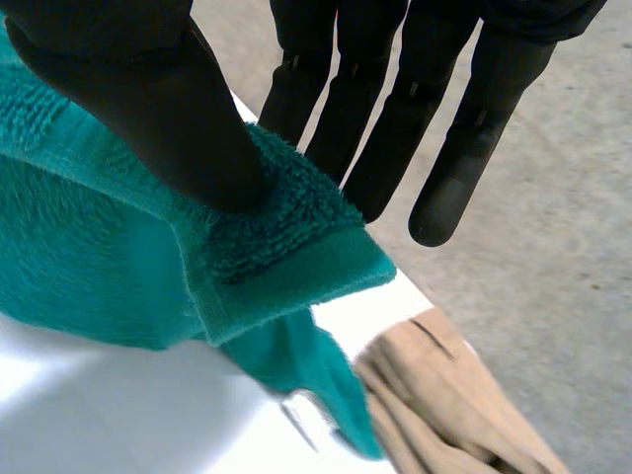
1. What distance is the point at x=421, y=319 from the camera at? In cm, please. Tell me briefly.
Looks like 39.1 centimeters.
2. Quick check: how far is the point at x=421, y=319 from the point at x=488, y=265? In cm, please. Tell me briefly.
Around 30.4 centimeters.
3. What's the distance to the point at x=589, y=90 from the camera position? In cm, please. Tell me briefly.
Depth: 53.8 centimeters.
